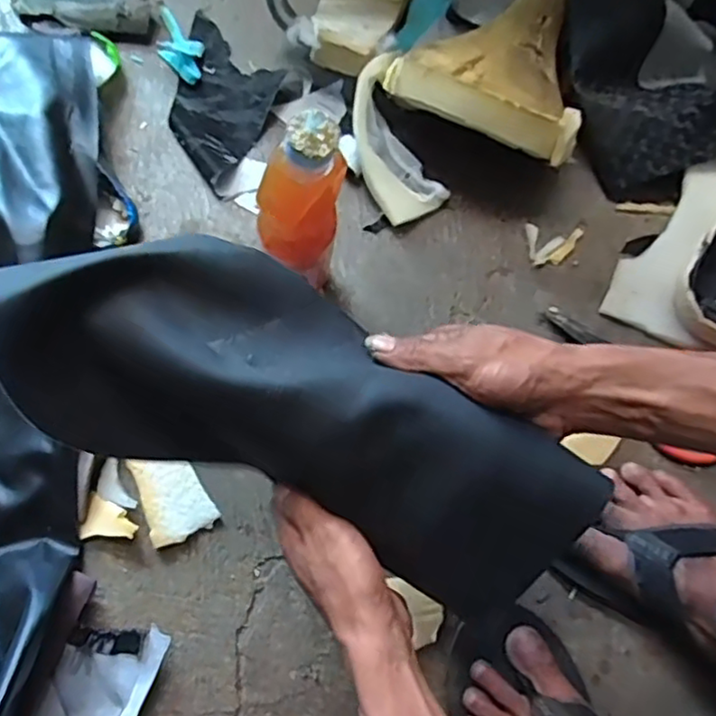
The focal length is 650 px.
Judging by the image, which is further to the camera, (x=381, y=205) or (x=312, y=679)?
(x=381, y=205)

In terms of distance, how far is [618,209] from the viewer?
2.331 feet

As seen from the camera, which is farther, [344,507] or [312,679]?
[312,679]

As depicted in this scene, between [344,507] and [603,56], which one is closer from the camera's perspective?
[344,507]

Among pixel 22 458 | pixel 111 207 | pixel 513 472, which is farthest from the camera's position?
pixel 111 207

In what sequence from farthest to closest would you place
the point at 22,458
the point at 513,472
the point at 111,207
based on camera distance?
the point at 111,207, the point at 22,458, the point at 513,472

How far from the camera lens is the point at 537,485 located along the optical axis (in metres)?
0.432

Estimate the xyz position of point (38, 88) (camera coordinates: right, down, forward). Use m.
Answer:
(-0.304, -0.254, 0.591)

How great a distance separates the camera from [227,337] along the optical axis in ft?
1.345

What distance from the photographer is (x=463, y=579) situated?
460 millimetres

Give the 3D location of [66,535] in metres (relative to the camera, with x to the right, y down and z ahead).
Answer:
(-0.262, 0.160, 0.534)

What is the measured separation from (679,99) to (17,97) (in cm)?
62.3

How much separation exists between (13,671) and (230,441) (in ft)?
0.762

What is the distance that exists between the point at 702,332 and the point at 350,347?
14.66 inches

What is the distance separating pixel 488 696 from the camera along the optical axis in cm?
52.8

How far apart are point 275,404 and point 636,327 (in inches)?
16.06

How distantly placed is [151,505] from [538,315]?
40.6 cm

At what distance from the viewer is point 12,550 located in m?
0.515

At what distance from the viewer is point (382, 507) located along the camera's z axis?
1.431 ft

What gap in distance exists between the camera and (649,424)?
1.389 feet

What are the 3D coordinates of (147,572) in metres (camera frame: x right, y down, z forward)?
(-0.189, 0.193, 0.541)

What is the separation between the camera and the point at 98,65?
651 mm

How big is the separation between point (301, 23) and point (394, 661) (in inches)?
23.18
